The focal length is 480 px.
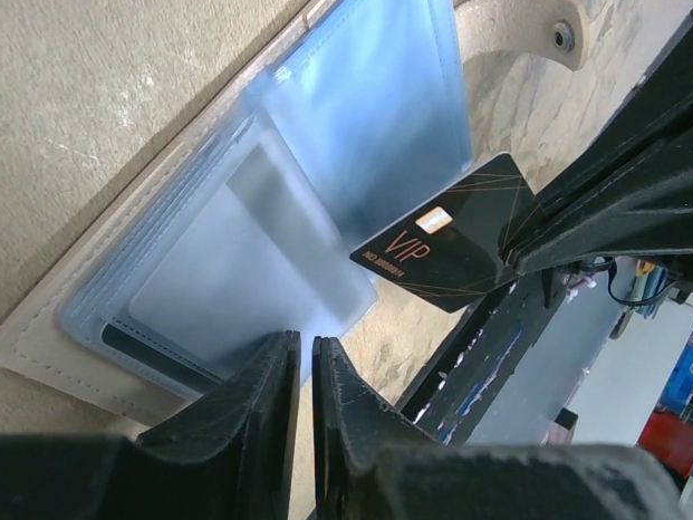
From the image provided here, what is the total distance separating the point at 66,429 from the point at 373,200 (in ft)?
0.363

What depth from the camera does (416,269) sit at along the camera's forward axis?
169mm

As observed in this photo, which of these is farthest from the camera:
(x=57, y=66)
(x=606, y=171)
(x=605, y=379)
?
(x=605, y=379)

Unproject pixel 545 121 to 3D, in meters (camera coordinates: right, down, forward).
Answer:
(0.114, -0.080, 0.280)

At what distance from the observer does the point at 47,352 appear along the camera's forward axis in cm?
9.8

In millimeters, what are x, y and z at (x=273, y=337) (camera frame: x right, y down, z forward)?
(-21, 22, 137)

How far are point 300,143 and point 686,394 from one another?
3320 millimetres

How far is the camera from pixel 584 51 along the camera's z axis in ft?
0.515

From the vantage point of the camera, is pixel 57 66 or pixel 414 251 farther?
pixel 414 251

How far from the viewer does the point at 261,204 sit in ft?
0.400

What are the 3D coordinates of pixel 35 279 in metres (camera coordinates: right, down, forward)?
(-0.064, 0.004, 0.096)

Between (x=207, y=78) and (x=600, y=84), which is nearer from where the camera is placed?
(x=207, y=78)

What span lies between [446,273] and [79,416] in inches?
4.90

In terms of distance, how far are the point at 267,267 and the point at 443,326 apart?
6.93 inches

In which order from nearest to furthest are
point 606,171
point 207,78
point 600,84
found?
point 207,78
point 606,171
point 600,84

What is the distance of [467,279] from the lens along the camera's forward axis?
0.185 m

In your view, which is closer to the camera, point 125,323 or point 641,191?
point 125,323

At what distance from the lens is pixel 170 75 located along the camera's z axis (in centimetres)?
10.2

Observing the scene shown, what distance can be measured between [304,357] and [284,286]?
0.108 feet

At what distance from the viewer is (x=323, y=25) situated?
0.123 metres

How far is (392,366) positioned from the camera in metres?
0.249

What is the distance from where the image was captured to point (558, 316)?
489mm

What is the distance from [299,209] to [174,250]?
0.038 meters
